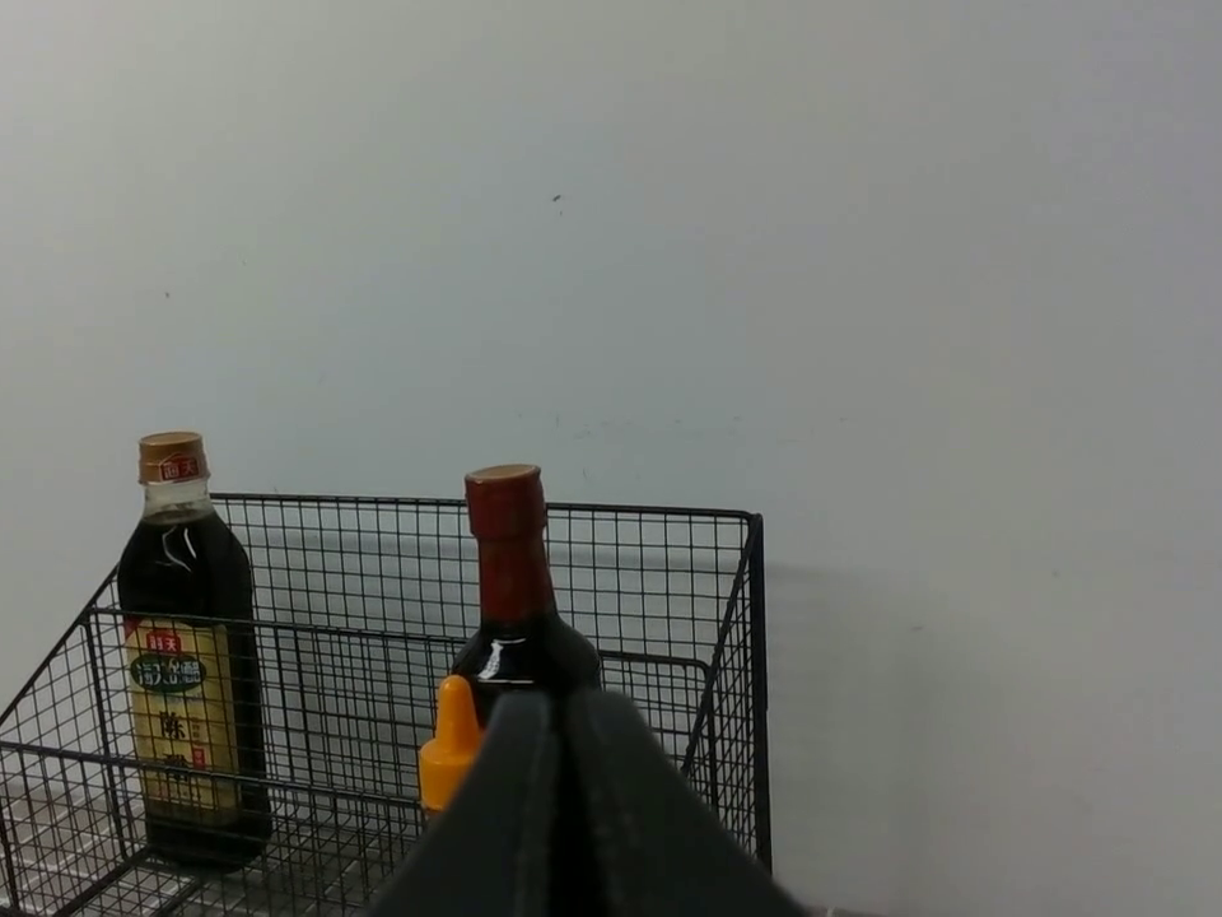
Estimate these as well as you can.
Operator: Ignore everything else; how wide is the bottle near <181, 568>?
Robot: Roughly 6.7 cm
Operator: Longest side of the bottle near <181, 568> — how long?
Robot: Roughly 25.9 cm
